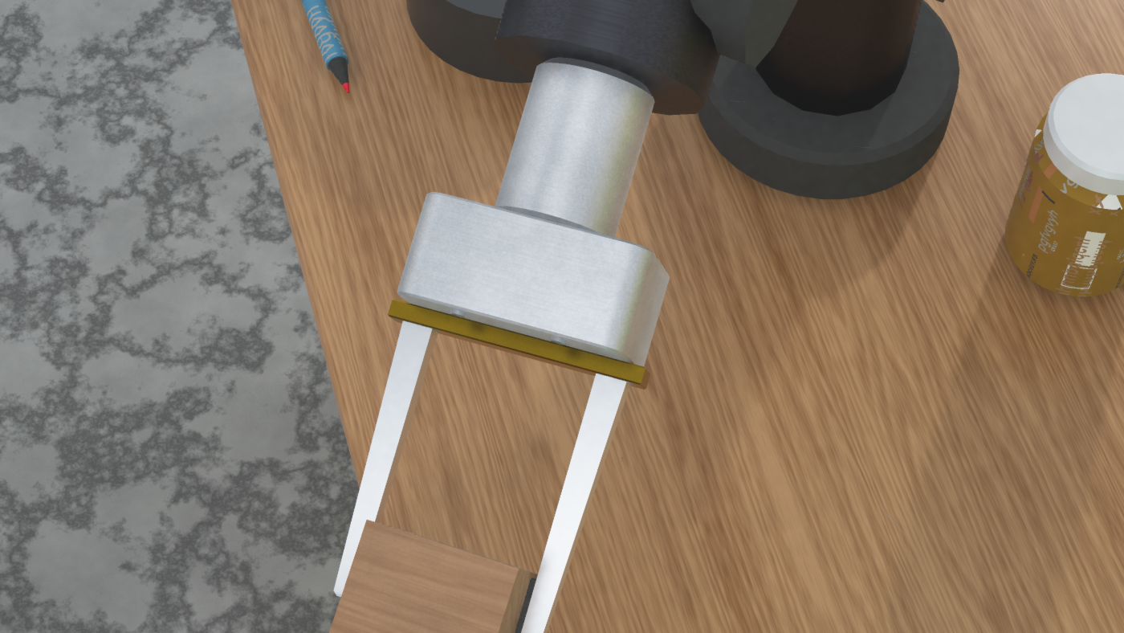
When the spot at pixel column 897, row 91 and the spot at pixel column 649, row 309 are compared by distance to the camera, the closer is the spot at pixel column 649, row 309.
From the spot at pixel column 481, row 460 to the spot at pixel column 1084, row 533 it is 26.6 cm.
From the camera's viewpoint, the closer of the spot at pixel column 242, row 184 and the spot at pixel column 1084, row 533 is the spot at pixel column 1084, row 533.
